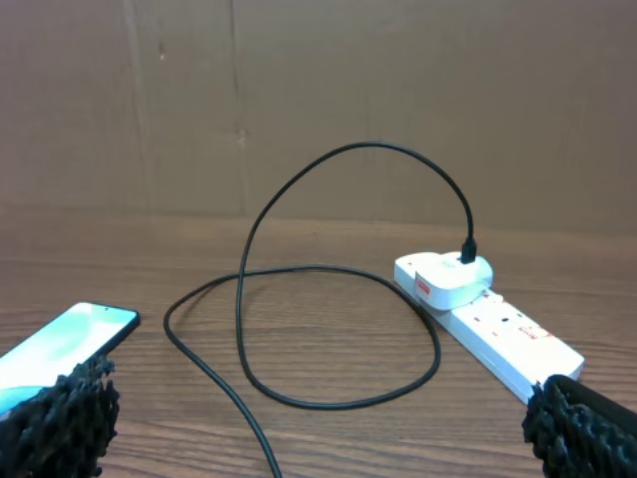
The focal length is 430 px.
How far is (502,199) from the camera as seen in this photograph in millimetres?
598

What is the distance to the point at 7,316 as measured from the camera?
16.86 inches

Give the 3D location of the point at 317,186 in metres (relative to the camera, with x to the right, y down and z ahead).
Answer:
(0.000, -0.075, 0.621)

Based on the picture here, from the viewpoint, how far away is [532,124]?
0.551m

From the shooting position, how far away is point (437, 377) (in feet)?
1.139

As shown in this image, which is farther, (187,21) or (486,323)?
(187,21)

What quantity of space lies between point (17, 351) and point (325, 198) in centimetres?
40.0

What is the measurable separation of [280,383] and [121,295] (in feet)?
0.719

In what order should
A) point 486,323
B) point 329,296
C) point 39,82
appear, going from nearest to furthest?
1. point 486,323
2. point 329,296
3. point 39,82

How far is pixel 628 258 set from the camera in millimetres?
525

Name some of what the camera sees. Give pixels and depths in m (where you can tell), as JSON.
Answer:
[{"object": "socket", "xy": [487, 312], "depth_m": 0.383}, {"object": "cable", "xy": [239, 275]}]

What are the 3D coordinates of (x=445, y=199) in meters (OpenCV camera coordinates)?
(0.181, -0.056, 0.608)

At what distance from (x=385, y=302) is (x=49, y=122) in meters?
0.544

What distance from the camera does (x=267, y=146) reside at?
607 mm

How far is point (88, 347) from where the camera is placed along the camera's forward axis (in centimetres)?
37.3

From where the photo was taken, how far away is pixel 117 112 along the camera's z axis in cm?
61.1

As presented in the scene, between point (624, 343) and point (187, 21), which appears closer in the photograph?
point (624, 343)

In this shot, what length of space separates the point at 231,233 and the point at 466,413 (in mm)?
387
